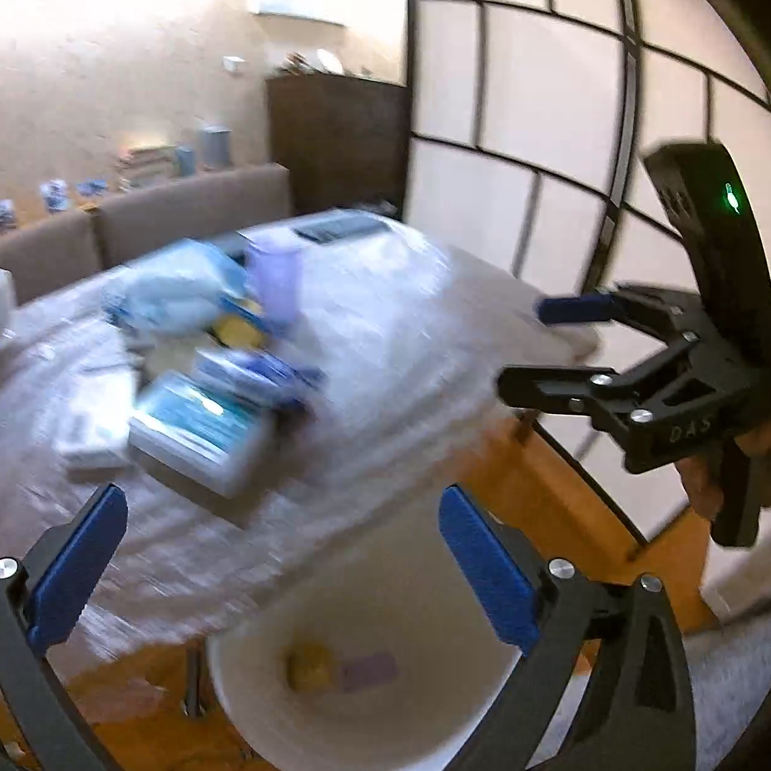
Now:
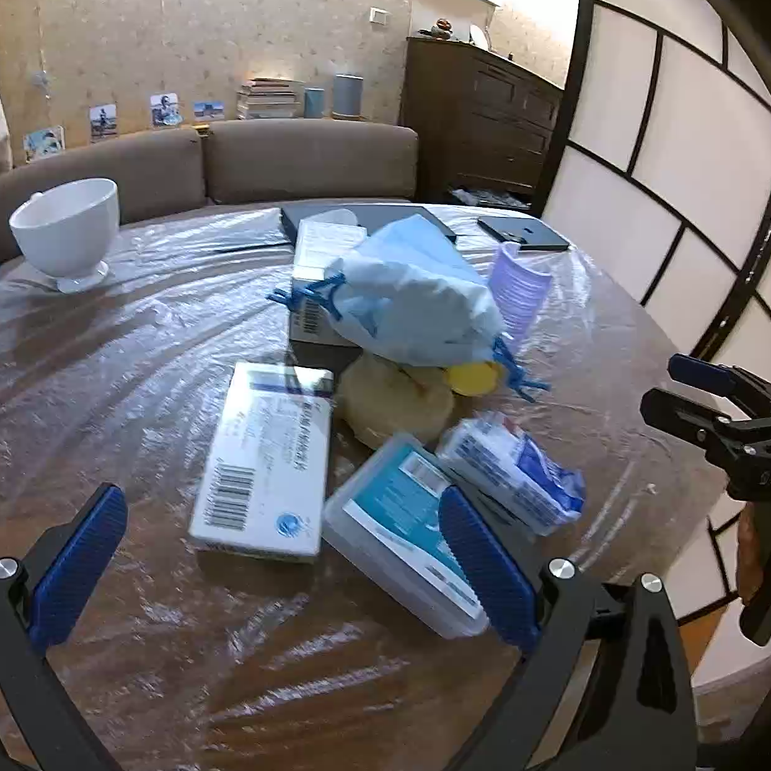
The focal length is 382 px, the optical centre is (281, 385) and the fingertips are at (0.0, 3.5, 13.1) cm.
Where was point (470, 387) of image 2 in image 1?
[238, 338]
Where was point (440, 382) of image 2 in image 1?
[206, 340]
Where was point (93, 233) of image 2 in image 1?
out of view
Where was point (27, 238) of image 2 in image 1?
out of view
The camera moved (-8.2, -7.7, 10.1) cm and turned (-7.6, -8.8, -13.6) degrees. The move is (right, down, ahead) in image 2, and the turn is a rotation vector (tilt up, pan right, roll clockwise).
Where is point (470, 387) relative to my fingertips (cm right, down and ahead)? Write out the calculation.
In image 1: (238, 338)
Lens distortion: too large to triangulate
Estimated depth ≈ 20.6 cm
Right of the camera ≈ 11.2 cm
Down from the camera ≈ 0.1 cm
From the fingertips = (right, down, depth) − fingertips = (11.2, 0.1, 20.6) − (0.0, 3.5, 13.1) = (11.2, -3.4, 7.5) cm
Would the fingertips close on that exact spot? no
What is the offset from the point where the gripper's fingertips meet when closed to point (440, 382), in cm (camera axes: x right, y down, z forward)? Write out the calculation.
In image 1: (206, 340)
Lens distortion: too large to triangulate
Estimated depth ≈ 18.3 cm
Right of the camera ≈ 8.1 cm
Down from the camera ≈ -0.2 cm
From the fingertips = (right, down, depth) − fingertips = (8.1, -0.2, 18.3) − (0.0, 3.5, 13.1) = (8.1, -3.7, 5.2) cm
Would the fingertips close on that exact spot? no
